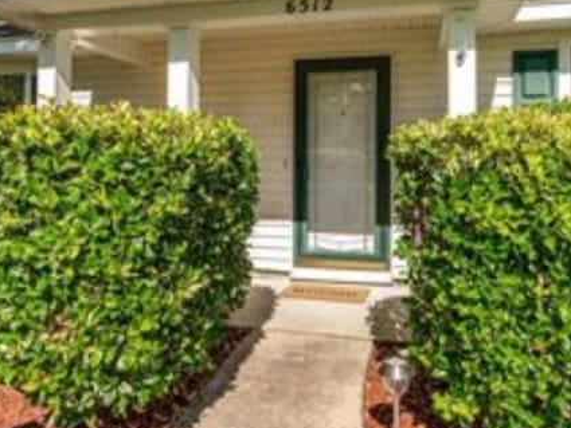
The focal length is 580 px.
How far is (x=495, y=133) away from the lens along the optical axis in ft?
8.70

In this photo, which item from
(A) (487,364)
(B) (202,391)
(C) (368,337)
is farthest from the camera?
(C) (368,337)

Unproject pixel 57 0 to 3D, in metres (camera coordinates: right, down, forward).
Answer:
(-1.97, -1.85, 5.00)

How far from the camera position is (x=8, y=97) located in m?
9.11

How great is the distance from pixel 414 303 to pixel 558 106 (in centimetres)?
213

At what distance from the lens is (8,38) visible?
7571mm

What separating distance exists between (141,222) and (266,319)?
2.29m

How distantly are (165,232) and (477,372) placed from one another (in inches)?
62.1

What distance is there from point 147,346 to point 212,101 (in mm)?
4314

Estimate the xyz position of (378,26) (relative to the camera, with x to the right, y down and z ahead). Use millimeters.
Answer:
(942, -1910, 5747)

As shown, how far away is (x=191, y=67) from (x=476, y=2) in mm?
2423

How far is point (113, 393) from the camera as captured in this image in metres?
2.76

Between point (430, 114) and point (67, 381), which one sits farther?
point (430, 114)

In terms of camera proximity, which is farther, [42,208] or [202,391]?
[202,391]

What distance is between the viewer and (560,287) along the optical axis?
2.50 meters

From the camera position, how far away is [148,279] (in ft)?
8.93

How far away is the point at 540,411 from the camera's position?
266 cm

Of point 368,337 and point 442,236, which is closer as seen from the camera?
point 442,236

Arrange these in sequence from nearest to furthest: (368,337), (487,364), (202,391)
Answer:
1. (487,364)
2. (202,391)
3. (368,337)

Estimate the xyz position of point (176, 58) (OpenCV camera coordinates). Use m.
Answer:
(-0.94, -1.35, 5.00)

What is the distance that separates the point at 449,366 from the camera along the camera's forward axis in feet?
9.17

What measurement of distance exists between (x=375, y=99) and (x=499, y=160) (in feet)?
11.6

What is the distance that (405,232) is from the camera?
3362 millimetres
